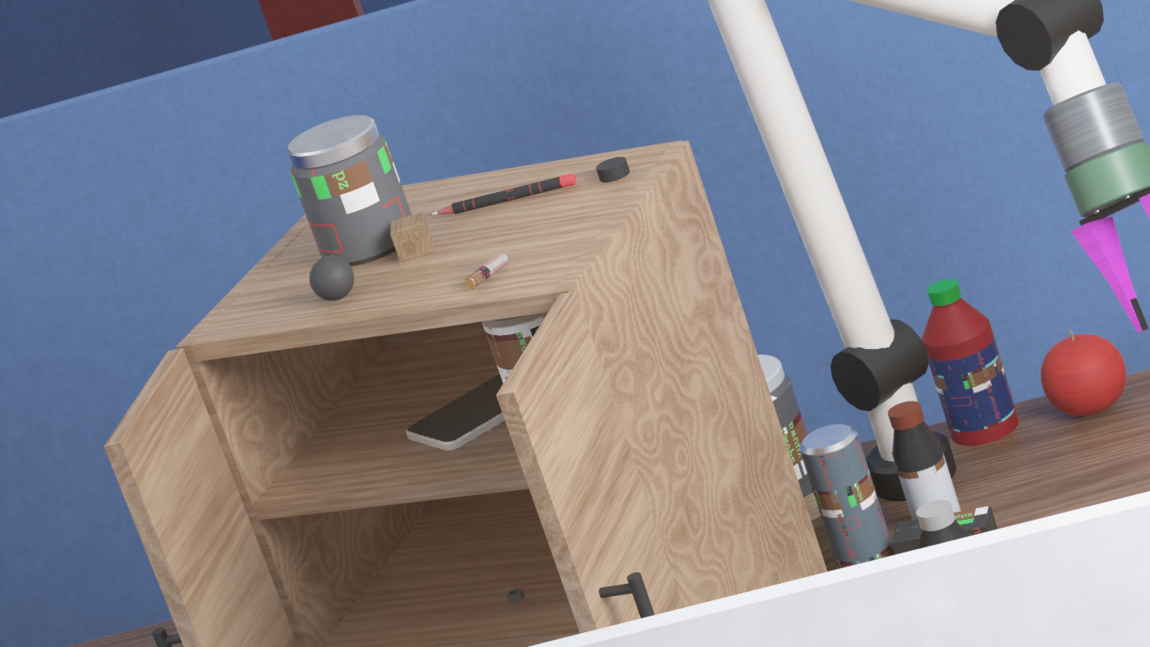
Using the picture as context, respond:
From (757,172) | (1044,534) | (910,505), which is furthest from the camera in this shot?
(757,172)

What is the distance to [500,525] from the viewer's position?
316.1cm

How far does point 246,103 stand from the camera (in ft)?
12.27

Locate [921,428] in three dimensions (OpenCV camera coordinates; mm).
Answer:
(307, 93, 3202)

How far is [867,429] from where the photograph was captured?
383.7 cm

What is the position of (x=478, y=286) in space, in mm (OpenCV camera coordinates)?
(-76, -29, 2846)

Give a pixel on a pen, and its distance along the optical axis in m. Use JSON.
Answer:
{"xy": [508, 195], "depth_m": 3.003}

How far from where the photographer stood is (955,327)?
3.36 m

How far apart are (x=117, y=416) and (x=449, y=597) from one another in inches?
36.43

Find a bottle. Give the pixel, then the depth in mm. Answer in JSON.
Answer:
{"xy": [967, 369], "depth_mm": 3370}

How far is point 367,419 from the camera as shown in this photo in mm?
3073

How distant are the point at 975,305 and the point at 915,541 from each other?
63.3 centimetres

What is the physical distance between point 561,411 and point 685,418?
9.93 inches

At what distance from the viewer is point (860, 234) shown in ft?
12.30

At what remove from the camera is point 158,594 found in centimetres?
397.2

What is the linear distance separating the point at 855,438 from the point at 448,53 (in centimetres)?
74.6

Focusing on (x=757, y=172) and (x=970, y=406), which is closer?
(x=970, y=406)

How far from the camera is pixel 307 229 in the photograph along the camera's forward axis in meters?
3.10

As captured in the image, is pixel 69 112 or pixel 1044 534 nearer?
pixel 1044 534
